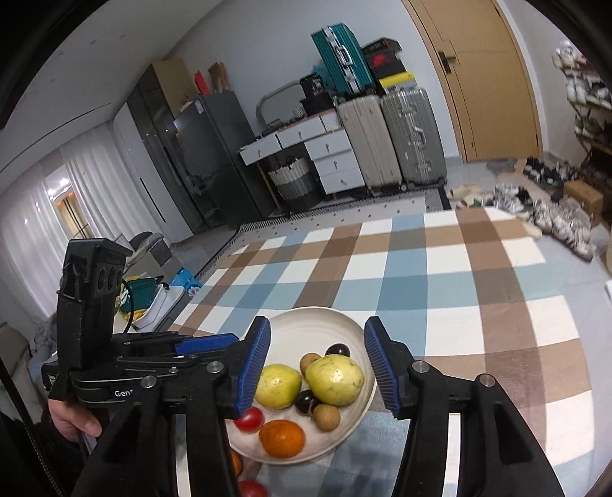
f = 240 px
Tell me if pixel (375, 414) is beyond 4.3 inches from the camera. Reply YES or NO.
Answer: YES
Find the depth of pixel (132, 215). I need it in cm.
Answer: about 252.8 centimeters
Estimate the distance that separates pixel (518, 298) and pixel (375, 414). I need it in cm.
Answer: about 21.3 centimeters
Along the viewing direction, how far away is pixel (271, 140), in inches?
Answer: about 75.1 inches
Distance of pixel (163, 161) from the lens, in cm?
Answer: about 232.3 centimeters
